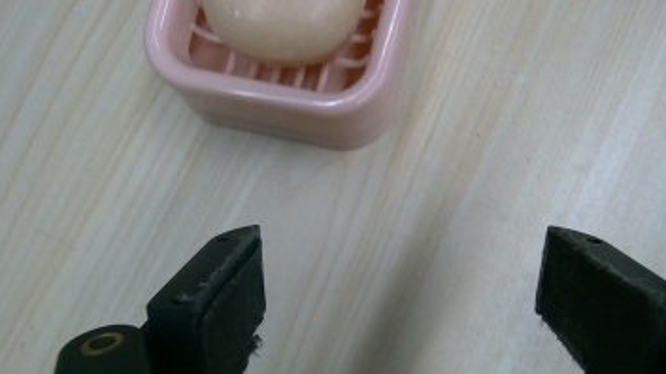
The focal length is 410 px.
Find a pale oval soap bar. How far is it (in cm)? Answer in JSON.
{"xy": [291, 33], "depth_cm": 12.6}
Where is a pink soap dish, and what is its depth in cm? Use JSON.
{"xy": [323, 102], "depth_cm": 12.7}
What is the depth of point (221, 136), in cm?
16.4
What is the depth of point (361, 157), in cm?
16.1
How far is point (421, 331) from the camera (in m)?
0.15
